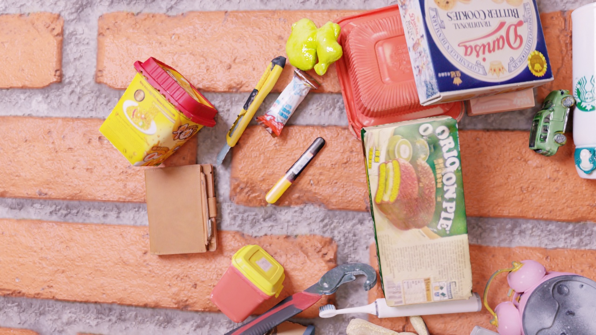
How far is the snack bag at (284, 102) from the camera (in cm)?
62.2
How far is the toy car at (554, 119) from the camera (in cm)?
57.5
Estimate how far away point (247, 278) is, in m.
0.56
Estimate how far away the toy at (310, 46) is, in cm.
59.7
